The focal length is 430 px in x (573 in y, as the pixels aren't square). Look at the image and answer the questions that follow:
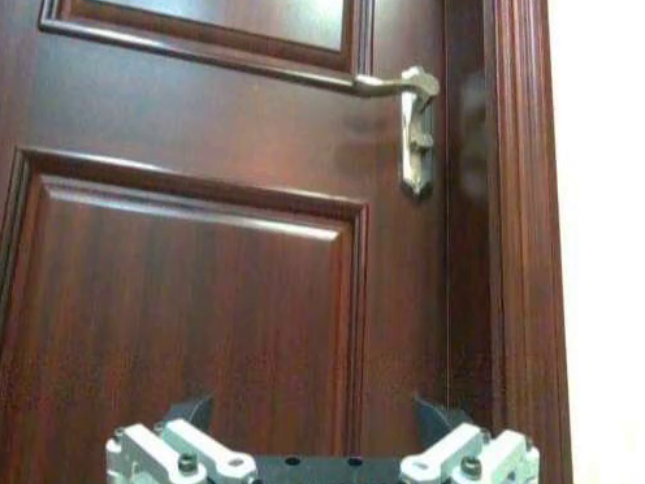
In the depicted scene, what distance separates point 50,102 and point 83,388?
27.5 centimetres

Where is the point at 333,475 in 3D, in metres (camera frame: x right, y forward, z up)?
(0.003, 0.132, -0.055)

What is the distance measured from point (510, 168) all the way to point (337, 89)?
242mm

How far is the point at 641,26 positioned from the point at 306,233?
1.651 feet

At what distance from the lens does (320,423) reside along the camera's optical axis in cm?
52.3

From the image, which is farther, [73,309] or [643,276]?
[643,276]

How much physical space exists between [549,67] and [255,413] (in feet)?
1.57

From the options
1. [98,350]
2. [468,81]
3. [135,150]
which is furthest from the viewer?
[468,81]

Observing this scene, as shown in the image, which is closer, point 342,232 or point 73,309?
point 73,309

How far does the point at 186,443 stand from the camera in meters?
0.14

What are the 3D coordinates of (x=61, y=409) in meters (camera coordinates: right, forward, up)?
(-0.301, 0.464, -0.144)

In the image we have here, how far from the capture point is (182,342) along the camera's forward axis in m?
0.51

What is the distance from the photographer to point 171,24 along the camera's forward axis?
22.87 inches

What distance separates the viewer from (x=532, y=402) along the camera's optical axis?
458mm

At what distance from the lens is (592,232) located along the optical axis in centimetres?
53.7

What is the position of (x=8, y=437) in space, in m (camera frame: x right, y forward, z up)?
(-0.353, 0.446, -0.165)

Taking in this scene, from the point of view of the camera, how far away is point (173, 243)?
0.53 metres

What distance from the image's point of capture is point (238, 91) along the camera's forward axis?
0.58 metres

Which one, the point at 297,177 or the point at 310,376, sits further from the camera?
the point at 297,177

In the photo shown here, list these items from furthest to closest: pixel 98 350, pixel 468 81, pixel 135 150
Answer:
pixel 468 81 → pixel 135 150 → pixel 98 350

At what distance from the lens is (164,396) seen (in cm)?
49.0

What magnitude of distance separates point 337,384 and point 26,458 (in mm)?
365

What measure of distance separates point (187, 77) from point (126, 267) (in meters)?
0.21
